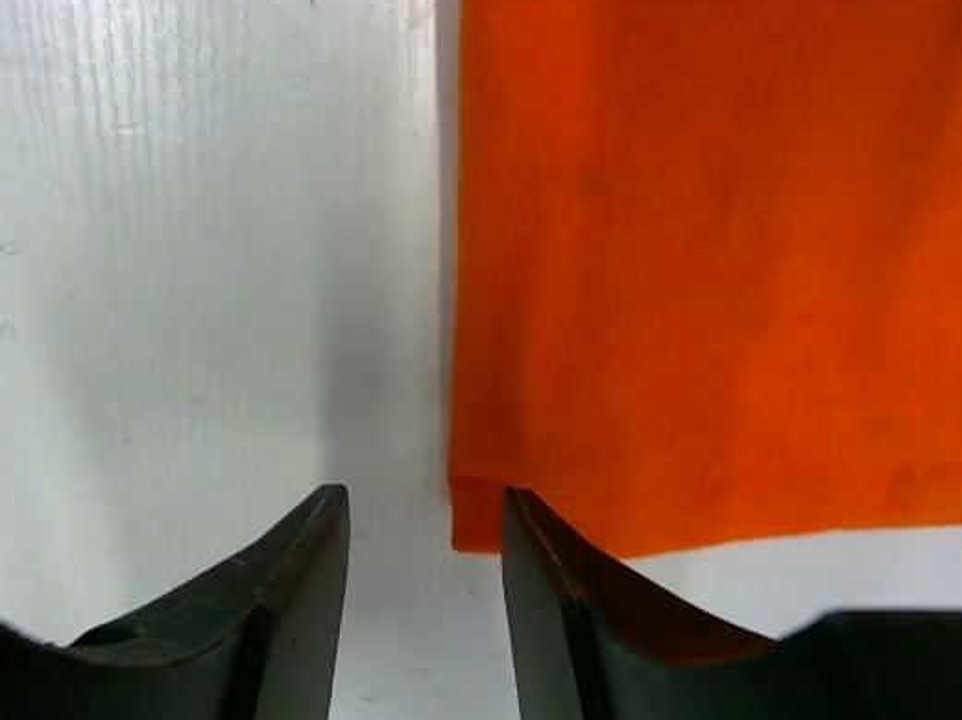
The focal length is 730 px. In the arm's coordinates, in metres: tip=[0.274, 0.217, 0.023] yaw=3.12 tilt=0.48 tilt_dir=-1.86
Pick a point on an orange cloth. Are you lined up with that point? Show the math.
Orange cloth: at (737, 274)
Spot straight below the gripper: (412, 460)
Offset right in the picture ~ 0.068 m
Offset up in the picture ~ 0.042 m
Picture right, in the arm's axes = (cos(yaw), sin(yaw)) = (cos(3.12), sin(3.12)) = (-1.000, 0.022)
Picture up, in the arm's axes = (-sin(yaw), cos(yaw)) = (-0.022, -1.000)
Move = offset right * picture right + offset up * picture up = 0.068 * (-1.000, 0.022) + 0.042 * (-0.022, -1.000) = (-0.069, -0.041) m
Goal = tip + move = (0.274, 0.217) + (-0.069, -0.041) = (0.205, 0.176) m
Length of the move = sqrt((-0.069)**2 + (-0.041)**2) = 0.080 m
Lined up (within 0.02 m)? 0.080 >= 0.02, so no
